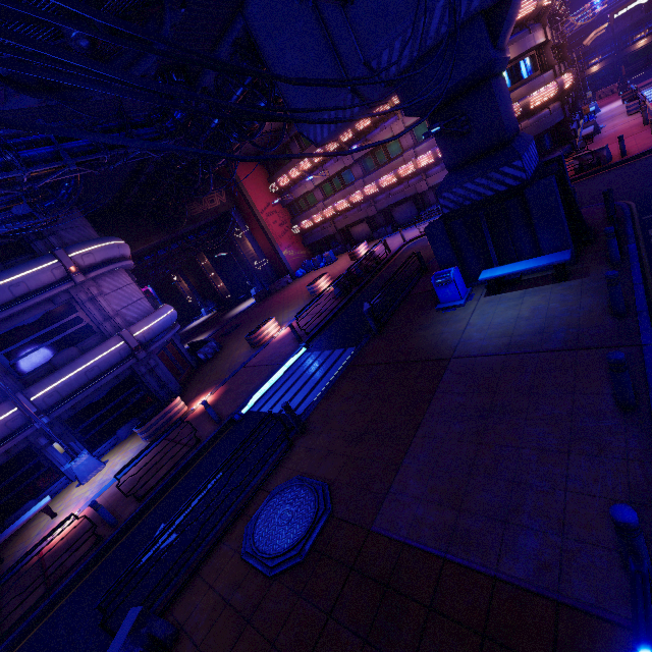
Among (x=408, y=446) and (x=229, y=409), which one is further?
(x=229, y=409)

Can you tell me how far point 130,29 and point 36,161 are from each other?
39.2 ft

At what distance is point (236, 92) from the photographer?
1553cm

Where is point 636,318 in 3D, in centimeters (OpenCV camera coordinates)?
(665, -16, 698)

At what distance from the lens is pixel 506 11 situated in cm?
869

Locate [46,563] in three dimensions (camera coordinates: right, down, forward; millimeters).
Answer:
(-8786, 7474, 10242)

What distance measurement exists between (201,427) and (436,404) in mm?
9910

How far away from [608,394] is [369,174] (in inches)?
1046

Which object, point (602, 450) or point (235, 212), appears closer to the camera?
point (602, 450)

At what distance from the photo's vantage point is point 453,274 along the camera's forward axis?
11.2m

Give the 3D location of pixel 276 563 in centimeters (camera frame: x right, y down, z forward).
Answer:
(-92, 442, 606)

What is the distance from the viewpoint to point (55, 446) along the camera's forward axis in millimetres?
14109

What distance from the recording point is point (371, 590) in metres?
4.96

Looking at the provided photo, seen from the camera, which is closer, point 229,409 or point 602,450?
point 602,450

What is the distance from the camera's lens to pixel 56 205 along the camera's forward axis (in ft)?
45.2

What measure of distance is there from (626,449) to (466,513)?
101 inches

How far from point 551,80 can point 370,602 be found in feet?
91.4

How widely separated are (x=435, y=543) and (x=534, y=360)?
463cm

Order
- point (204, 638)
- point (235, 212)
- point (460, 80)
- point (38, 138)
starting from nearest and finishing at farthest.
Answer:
point (204, 638) < point (460, 80) < point (38, 138) < point (235, 212)

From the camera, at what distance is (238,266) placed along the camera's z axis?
3850 centimetres

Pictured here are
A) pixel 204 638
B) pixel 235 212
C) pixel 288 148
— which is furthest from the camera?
pixel 235 212

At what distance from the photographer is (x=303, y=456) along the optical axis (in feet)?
27.9

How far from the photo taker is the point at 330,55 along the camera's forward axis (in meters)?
11.4
